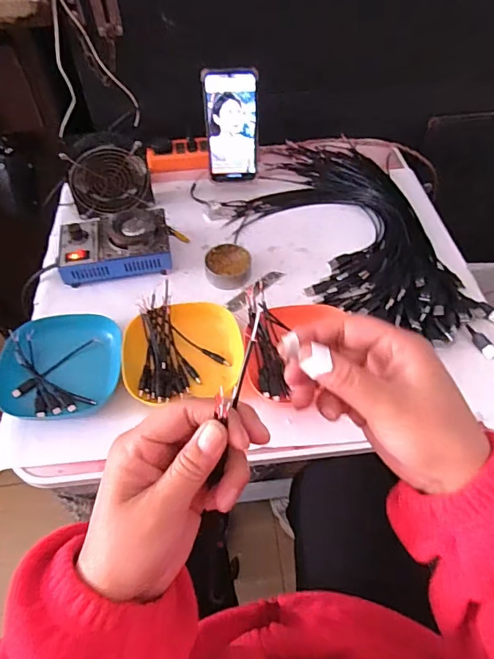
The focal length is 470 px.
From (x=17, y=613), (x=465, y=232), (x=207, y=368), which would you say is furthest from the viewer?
(x=465, y=232)

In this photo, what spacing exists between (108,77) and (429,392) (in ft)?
2.318

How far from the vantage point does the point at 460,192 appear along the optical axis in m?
1.017

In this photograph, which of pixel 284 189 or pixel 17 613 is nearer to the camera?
pixel 17 613

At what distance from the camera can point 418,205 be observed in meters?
0.733

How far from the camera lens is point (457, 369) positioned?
1.853 feet

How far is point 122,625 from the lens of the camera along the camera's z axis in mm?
247

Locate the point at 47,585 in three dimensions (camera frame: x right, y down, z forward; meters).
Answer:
(-0.108, 0.138, 0.254)

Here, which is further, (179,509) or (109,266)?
(109,266)

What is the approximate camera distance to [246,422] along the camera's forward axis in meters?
0.272

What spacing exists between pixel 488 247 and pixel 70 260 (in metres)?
0.886

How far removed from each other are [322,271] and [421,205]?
0.705ft

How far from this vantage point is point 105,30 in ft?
2.242

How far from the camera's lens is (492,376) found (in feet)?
1.827

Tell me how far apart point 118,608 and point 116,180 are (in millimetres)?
604

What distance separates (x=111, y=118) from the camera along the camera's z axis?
78.2 centimetres

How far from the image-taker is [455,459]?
0.258m

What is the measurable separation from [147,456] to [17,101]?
716mm

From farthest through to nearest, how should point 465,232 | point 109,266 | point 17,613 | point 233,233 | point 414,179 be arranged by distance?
point 465,232 > point 414,179 > point 233,233 > point 109,266 > point 17,613

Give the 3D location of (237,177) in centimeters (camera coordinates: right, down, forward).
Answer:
(-1.5, -24.7, 76.4)

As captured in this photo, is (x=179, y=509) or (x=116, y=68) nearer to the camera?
(x=179, y=509)

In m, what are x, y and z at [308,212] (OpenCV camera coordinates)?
(0.097, -0.185, 0.741)

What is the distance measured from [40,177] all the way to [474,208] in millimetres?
882
